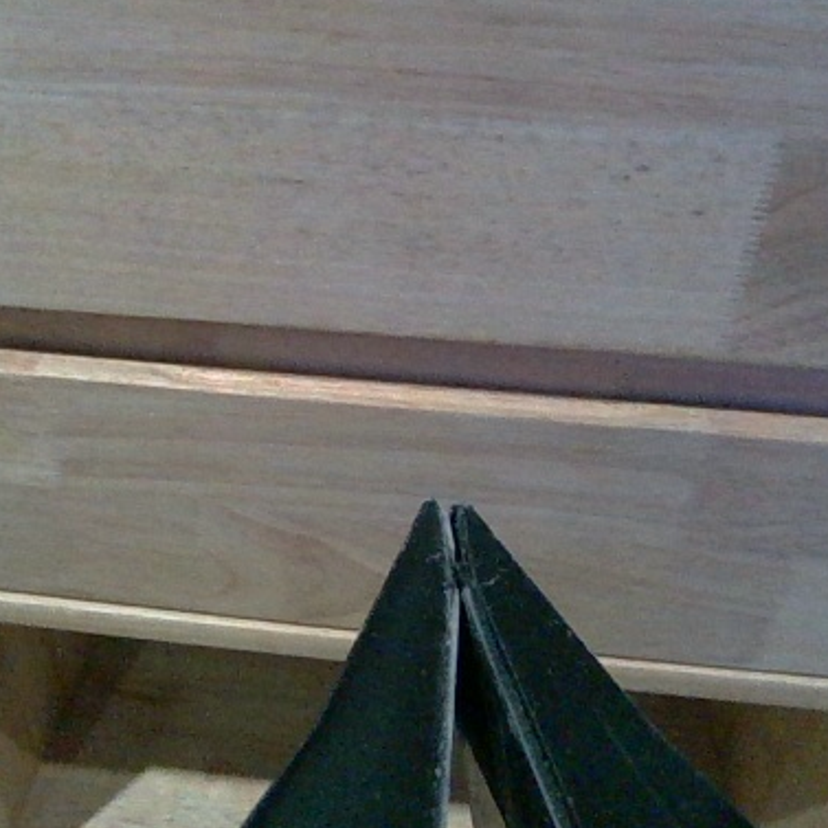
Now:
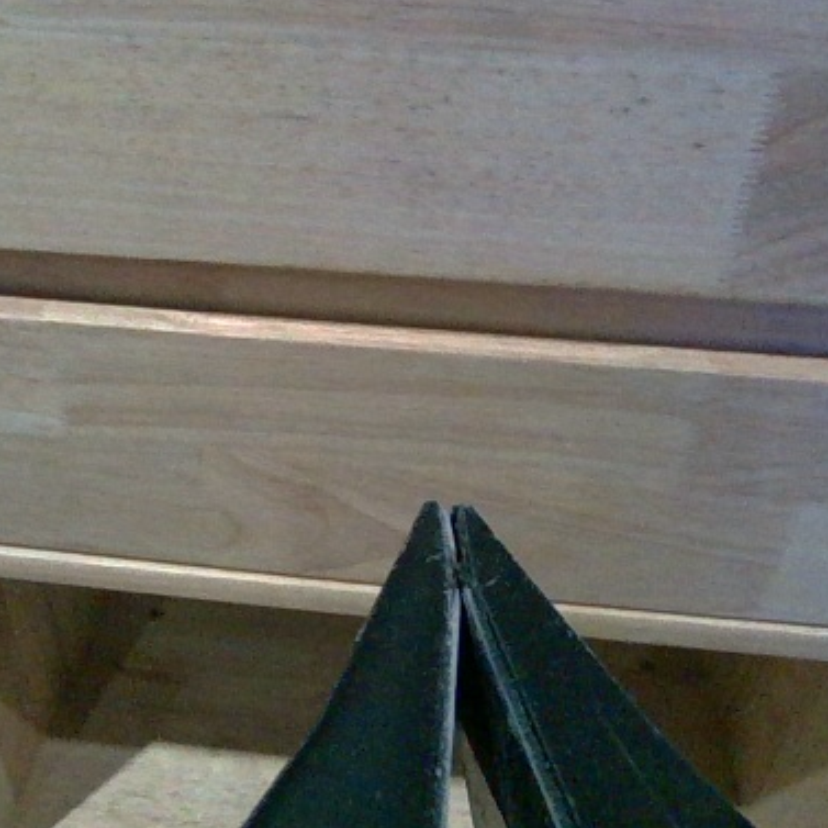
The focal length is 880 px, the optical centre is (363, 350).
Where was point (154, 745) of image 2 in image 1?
[150, 770]
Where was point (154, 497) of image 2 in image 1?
[149, 546]
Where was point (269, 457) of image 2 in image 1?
[264, 509]
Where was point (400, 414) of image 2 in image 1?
[397, 469]
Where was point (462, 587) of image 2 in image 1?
on the gripper
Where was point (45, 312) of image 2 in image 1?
[38, 367]
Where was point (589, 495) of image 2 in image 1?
[587, 549]
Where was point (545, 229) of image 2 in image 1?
[544, 292]
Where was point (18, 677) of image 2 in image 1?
[14, 705]
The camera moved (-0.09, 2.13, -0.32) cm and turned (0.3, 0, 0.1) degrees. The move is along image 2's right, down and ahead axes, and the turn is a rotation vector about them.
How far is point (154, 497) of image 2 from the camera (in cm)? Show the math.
Same point in image 1: (149, 546)
Lens distortion: small
Corrected for the turn = (149, 546) rotated by (-0.3, 0, -0.1) degrees = (149, 551)
Disparity in y = 551 - 497 = 54 px
Pixels from centre = 551 - 350 = 201 px
Depth = (focal length × move down - pixels from centre × move ahead) / disparity = (880 × 2.13 - 201 × (-0.32)) / 54 = (1874.4 - (-64.32)) / 54 = 1938.72 / 54 = 35.9 cm
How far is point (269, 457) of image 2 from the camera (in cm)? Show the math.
Same point in image 1: (264, 509)
Lens distortion: small
Corrected for the turn = (264, 509) rotated by (-0.3, 0, -0.1) degrees = (264, 514)
Disparity in y = 514 - 457 = 57 px
Pixels from centre = 514 - 350 = 164 px
Depth = (focal length × move down - pixels from centre × move ahead) / disparity = (880 × 2.13 - 164 × (-0.32)) / 57 = (1874.4 - (-52.48)) / 57 = 1926.88 / 57 = 33.8 cm
